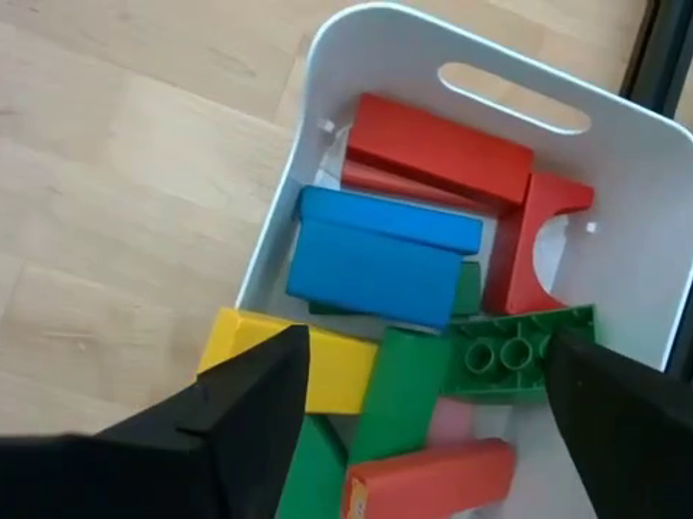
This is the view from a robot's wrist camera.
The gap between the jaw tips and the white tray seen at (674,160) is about eleven centimetres.
